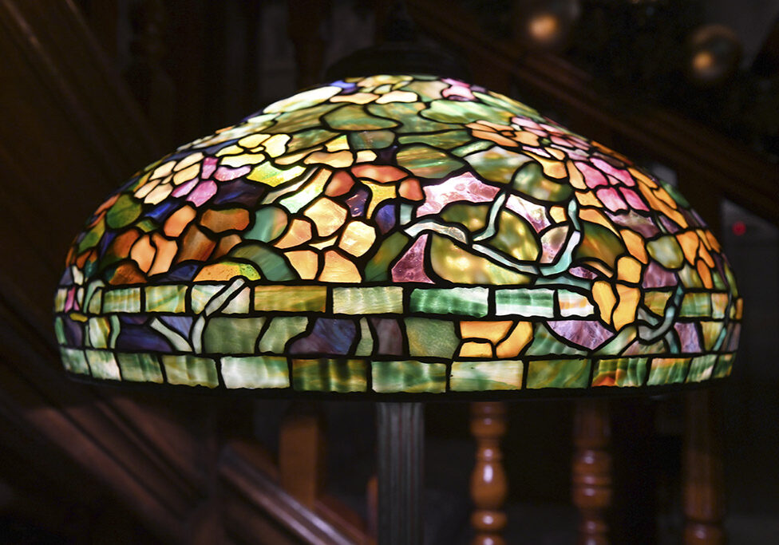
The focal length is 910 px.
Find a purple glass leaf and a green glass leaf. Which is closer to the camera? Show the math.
Purple glass leaf: at (456, 193), depth ≈ 66.9 cm
Green glass leaf: at (464, 112), depth ≈ 80.8 cm
Depths: 66.9 < 80.8
Closer: purple glass leaf
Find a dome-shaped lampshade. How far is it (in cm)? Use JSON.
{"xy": [400, 257], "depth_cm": 63.4}
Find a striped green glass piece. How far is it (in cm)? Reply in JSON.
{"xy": [450, 301], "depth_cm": 62.5}
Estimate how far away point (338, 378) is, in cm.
64.1
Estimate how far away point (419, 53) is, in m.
0.965
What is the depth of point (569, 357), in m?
0.649
